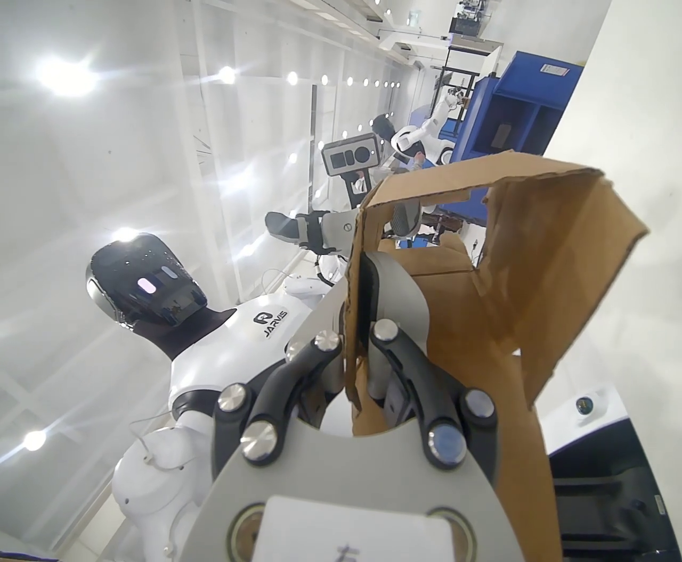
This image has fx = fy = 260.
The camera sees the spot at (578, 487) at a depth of 0.6m.
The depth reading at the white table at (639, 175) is 0.3m.
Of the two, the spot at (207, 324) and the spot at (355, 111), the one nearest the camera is the spot at (207, 324).
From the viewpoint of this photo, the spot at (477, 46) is 4.5m away.
